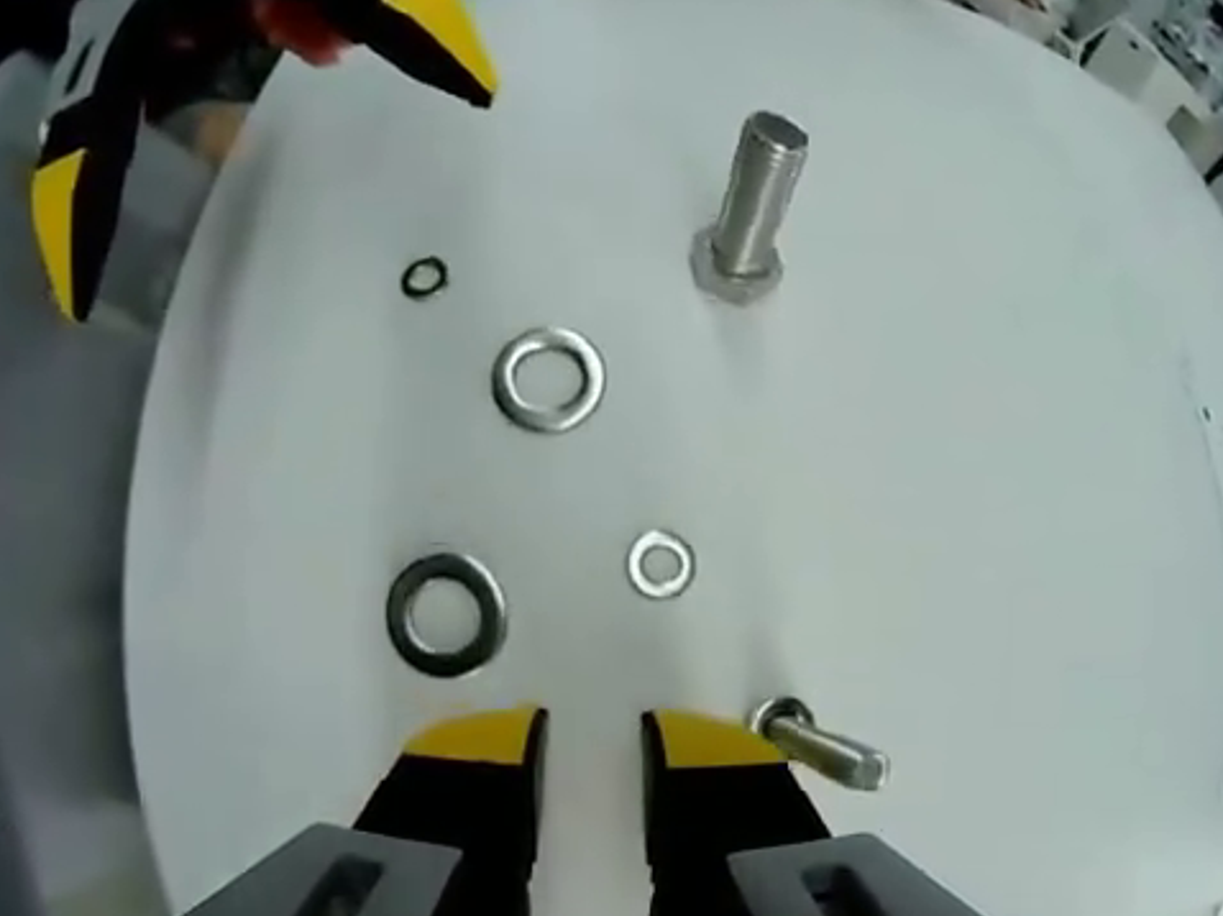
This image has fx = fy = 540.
> Looking at the small washer at (669, 589), how wide is it?
(A) 0.8 inches
(B) 1.3 inches
(A)
> How far would I have to move to get from the large bolt at (733, 259) to the small washer at (669, 589) in a straight line?
(A) 1.1 inches
(B) 8.1 inches
(C) 4.2 inches
(D) 2.2 inches
(C)
